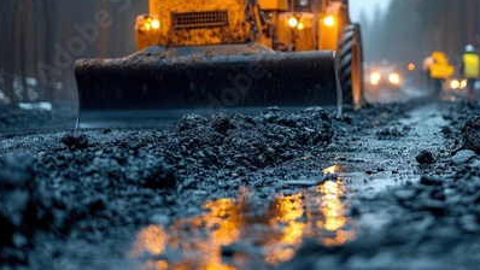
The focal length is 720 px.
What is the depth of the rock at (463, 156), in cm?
556.2
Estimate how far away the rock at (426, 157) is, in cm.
556.2
